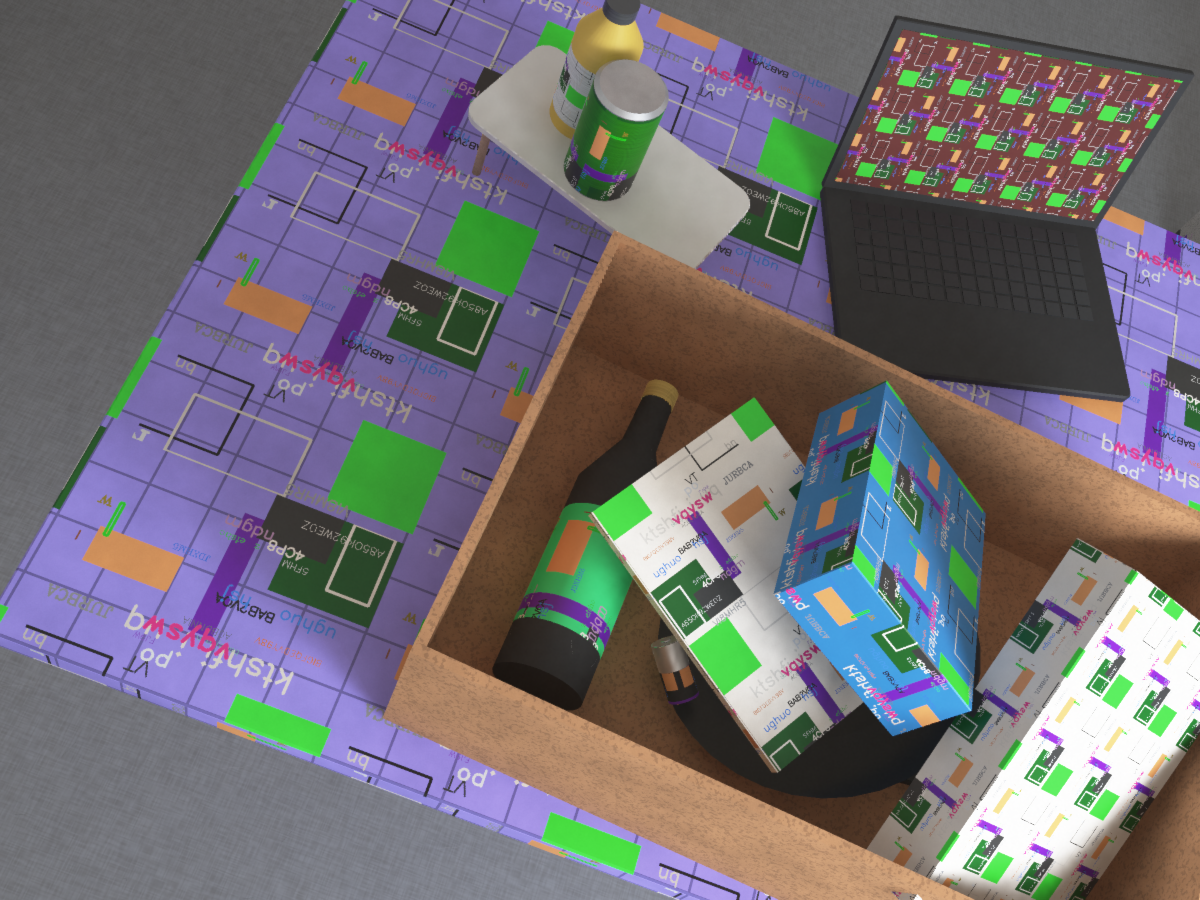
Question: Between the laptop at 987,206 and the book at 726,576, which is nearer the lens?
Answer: The book

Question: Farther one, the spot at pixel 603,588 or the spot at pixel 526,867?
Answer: The spot at pixel 526,867

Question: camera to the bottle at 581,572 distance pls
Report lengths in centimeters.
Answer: ~106.8 centimeters

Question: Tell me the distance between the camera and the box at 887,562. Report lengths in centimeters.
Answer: ~94.4 centimeters

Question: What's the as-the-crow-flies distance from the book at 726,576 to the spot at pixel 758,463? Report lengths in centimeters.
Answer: ~9.5 centimeters

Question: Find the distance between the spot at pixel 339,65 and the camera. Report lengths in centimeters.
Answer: ~132.8 centimeters

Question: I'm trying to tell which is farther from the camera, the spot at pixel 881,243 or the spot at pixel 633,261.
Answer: The spot at pixel 881,243

